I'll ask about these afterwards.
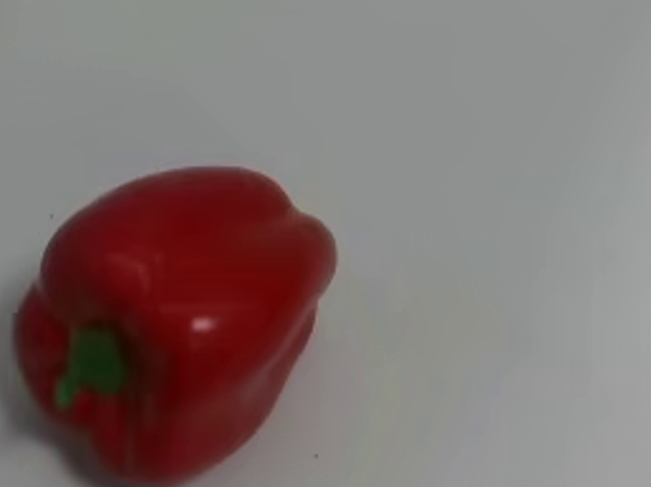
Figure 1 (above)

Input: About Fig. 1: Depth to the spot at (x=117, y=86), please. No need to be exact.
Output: 51 cm
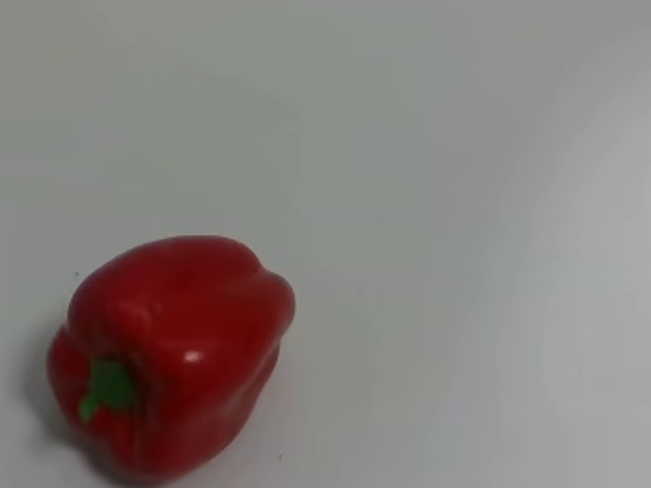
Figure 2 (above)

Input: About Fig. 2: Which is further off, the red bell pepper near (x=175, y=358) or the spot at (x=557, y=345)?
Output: The spot at (x=557, y=345)
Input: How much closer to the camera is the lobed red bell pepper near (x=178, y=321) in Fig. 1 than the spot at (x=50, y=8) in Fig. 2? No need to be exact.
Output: 21 cm
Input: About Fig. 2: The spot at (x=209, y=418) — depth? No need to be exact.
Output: 38 cm
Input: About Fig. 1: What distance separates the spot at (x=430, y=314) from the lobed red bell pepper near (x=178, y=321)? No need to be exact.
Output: 11 cm
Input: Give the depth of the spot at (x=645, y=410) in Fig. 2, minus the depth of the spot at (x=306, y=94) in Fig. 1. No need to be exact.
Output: -7 cm
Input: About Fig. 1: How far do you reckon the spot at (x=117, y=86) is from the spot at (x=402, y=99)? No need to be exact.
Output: 10 cm
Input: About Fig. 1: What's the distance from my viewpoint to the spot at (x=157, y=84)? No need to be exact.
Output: 51 cm
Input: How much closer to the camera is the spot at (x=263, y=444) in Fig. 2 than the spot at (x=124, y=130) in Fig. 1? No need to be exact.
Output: 8 cm
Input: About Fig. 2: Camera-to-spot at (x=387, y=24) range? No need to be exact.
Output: 60 cm
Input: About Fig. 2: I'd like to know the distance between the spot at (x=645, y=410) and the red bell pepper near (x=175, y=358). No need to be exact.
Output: 19 cm
